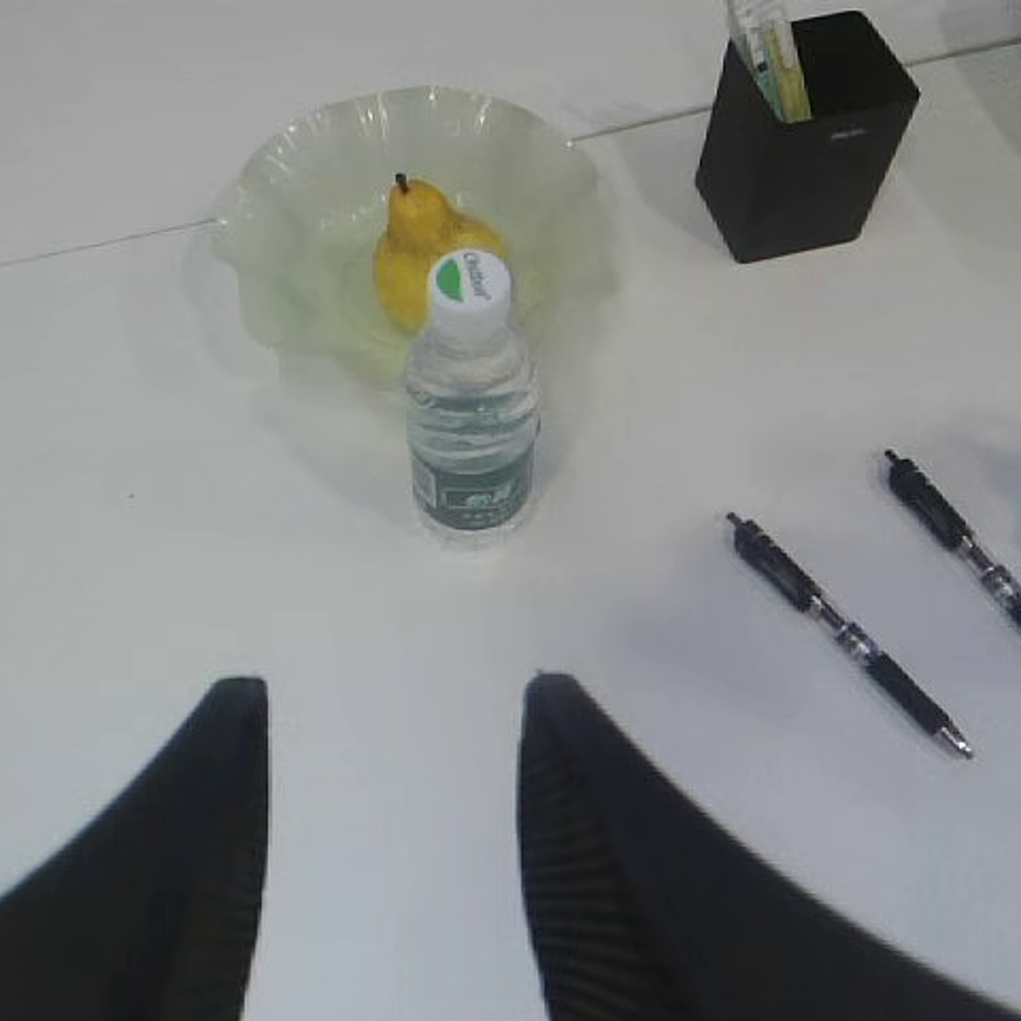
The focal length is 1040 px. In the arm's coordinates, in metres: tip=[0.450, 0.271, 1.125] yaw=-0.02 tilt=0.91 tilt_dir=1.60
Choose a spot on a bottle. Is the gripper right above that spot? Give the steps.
Bottle: at (469, 371)
Going straight down, the gripper lands at: (434, 1013)
Error right in the picture ≈ 0.021 m
Error up in the picture ≈ 0.212 m
Picture right, in the arm's axes = (cos(yaw), sin(yaw)) = (cos(-0.02), sin(-0.02)) = (1.000, -0.020)
Picture up, in the arm's axes = (-sin(yaw), cos(yaw)) = (0.020, 1.000)
Move = error right × picture right + error up × picture up = 0.021 × (1.000, -0.020) + 0.212 × (0.020, 1.000) = (0.025, 0.212) m
Goal = tip + move = (0.450, 0.271) + (0.025, 0.212) = (0.475, 0.483) m
Length of the move = √(0.025² + 0.212²) = 0.213 m
Lined up (within 0.02 m)? 0.213 ≥ 0.02, so no
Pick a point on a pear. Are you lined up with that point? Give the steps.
Pear: at (426, 228)
Going straight down, the gripper lands at: (434, 1013)
Error right in the picture ≈ 0.005 m
Error up in the picture ≈ 0.354 m
Picture right, in the arm's axes = (cos(yaw), sin(yaw)) = (cos(-0.02), sin(-0.02)) = (1.000, -0.020)
Picture up, in the arm's axes = (-sin(yaw), cos(yaw)) = (0.020, 1.000)
Move = error right × picture right + error up × picture up = 0.005 × (1.000, -0.020) + 0.354 × (0.020, 1.000) = (0.012, 0.354) m
Goal = tip + move = (0.450, 0.271) + (0.012, 0.354) = (0.462, 0.625) m
Length of the move = √(0.012² + 0.354²) = 0.354 m
Lined up (within 0.02 m)? 0.354 ≥ 0.02, so no
